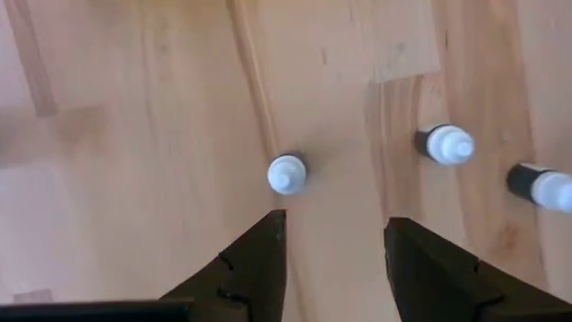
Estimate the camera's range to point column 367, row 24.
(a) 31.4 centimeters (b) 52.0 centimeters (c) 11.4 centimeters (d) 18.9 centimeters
d
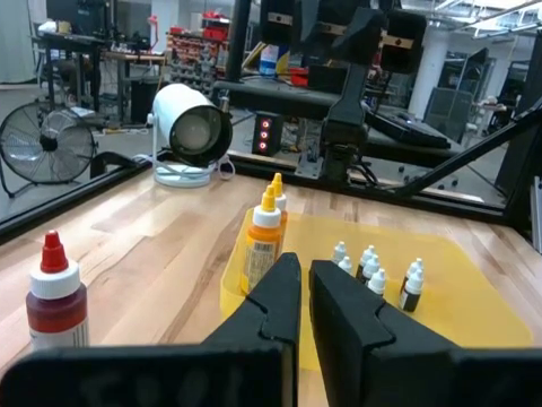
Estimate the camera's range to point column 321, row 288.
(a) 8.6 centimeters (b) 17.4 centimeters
a
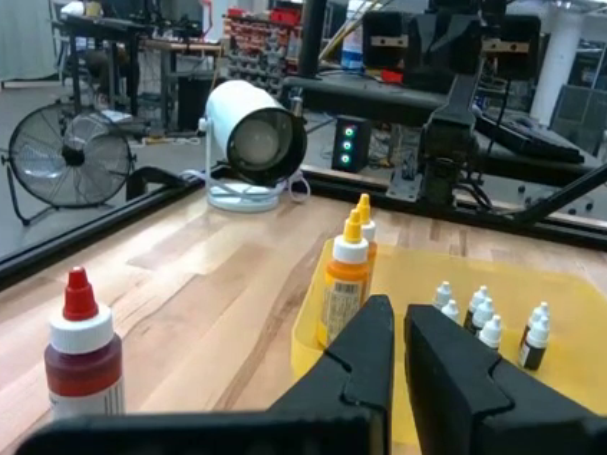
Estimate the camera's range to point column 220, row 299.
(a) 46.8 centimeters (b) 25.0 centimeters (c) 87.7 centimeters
a
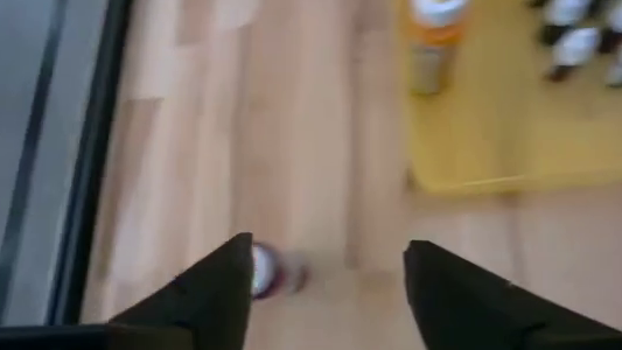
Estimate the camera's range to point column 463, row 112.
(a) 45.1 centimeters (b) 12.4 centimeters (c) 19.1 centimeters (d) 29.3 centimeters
d
